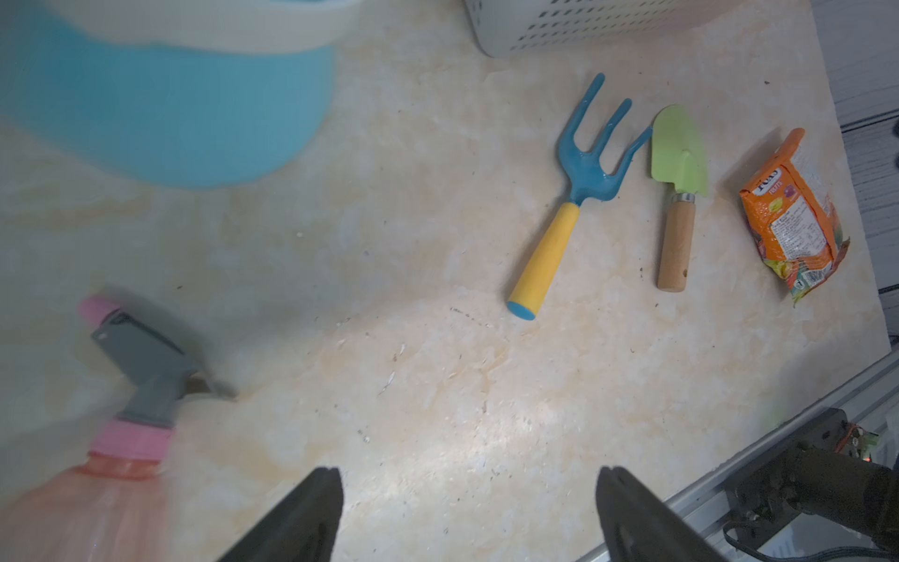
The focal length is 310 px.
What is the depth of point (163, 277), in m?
0.191
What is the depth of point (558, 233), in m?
0.256
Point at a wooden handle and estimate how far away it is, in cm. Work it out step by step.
Location: (681, 211)
Edges: (670, 291), (682, 200)
Apparent size = √((682 − 670)² + (291 − 200)²) = 92 px
Real size ≈ 8.1 cm
Distance from the camera = focal length × real size / apparent size = 310 × 8.1 / 92 = 27.3 cm
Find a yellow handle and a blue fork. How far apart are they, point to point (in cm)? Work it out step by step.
Yellow handle: pixel (526, 301), depth ≈ 23.8 cm
Blue fork: pixel (594, 184), depth ≈ 28.0 cm
Difference in the image plane ≈ 12.0 cm
Depth difference = 28.0 − 23.8 = 4.2 cm
Distance = √(difference in the image plane² + depth difference²) = √(12.0² + 4.2²) = 12.7 cm
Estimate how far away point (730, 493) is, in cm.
31.2
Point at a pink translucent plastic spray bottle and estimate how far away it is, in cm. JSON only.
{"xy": [95, 516], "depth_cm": 14.9}
